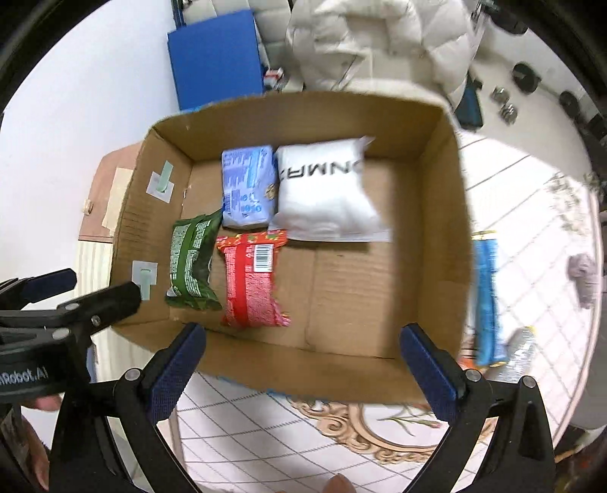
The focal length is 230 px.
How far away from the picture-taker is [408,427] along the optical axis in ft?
0.738

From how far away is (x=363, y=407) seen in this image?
0.240 m

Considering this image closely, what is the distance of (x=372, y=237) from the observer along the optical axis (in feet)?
0.724

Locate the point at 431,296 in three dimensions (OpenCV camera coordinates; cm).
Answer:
(12.8, 3.8, 20.4)

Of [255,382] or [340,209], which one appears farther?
[340,209]

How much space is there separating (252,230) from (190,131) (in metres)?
0.148

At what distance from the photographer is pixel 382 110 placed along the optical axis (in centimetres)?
18.5

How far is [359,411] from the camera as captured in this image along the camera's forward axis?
24.1 cm

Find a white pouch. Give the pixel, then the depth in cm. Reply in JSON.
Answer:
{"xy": [324, 199], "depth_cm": 21.3}

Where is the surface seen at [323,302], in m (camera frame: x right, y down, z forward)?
(0.024, 0.050, 0.256)

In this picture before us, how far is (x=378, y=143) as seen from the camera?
9.28 inches

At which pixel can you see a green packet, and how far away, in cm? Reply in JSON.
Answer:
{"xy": [191, 263], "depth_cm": 23.5}

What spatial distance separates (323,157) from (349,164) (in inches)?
1.07

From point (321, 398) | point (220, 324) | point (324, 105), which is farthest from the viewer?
point (220, 324)

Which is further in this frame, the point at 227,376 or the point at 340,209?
the point at 340,209

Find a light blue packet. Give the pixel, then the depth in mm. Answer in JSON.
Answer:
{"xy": [249, 191], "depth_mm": 243}

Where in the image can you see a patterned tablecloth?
[531, 212]

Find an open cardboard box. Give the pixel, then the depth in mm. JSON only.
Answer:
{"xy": [440, 235], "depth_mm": 192}

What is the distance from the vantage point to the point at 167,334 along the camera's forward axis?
0.723 ft

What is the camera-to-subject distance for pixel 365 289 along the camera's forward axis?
0.249 meters

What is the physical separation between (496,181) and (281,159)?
0.302 meters

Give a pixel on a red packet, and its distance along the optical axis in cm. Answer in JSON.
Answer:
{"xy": [252, 283], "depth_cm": 23.5}

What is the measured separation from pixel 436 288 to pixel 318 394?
0.472 ft
